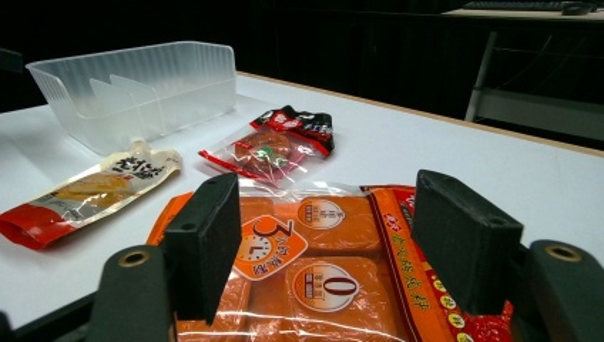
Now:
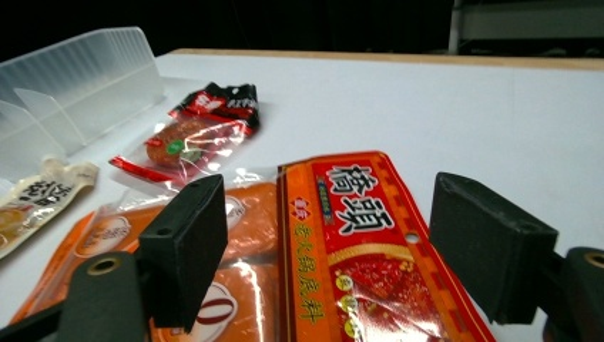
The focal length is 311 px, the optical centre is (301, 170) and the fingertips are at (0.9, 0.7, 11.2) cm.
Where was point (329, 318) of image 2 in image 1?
[434, 309]
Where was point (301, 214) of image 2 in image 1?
[393, 226]
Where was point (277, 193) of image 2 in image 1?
[370, 206]
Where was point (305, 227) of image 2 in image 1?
[399, 237]
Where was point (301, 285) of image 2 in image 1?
[406, 281]
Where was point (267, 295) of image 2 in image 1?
[381, 282]
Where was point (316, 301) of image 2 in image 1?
[421, 294]
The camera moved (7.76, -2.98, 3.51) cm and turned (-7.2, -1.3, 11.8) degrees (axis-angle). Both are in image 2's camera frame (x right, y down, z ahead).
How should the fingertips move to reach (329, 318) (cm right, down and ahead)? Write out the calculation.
Same point in image 1: (434, 309)
Lens distortion: small
With the camera's turn undone = (434, 309) rotated by (7.2, 1.3, -11.8) degrees = (458, 237)
Shift in x = 458 - 329 = 129 px
Pixels from centre = 458 - 301 = 157 px
Depth = (focal length * move right - pixels from centre * move ahead) / shift = (311 * 7.76 - 157 * 3.51) / 129 = (2413.36 - 551.07) / 129 = 1862.29 / 129 = 14.4 cm
Right of the camera = (x - centre x) * depth / focal length = (329 - 301) * 14.4 / 311 = 1.3 cm
Down from the camera = (y - centre y) * depth / focal length = (318 - 170) * 14.4 / 311 = 6.9 cm
Offset = (right, down, depth) - fingertips = (1.3, 6.9, 14.4) - (0.9, 0.7, 11.2) = (0.4, 6.2, 3.2) cm
Between the fingers? no
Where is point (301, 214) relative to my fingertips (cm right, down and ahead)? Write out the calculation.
Same point in image 1: (393, 226)
Lens distortion: small
With the camera's turn undone = (393, 226) rotated by (7.2, 1.3, -11.8) degrees = (405, 166)
Shift in x = 405 - 301 = 104 px
Pixels from centre = 405 - 301 = 104 px
Depth = (focal length * move right - pixels from centre * move ahead) / shift = (311 * 7.76 - 104 * 3.51) / 104 = (2413.36 - 365.04) / 104 = 2048.32 / 104 = 19.7 cm
Right of the camera = (x - centre x) * depth / focal length = (301 - 301) * 19.7 / 311 = 0.0 cm
Down from the camera = (y - centre y) * depth / focal length = (214 - 170) * 19.7 / 311 = 2.8 cm
Offset = (right, down, depth) - fingertips = (0.0, 2.8, 19.7) - (0.9, 0.7, 11.2) = (-0.9, 2.1, 8.5) cm
Between the fingers? no
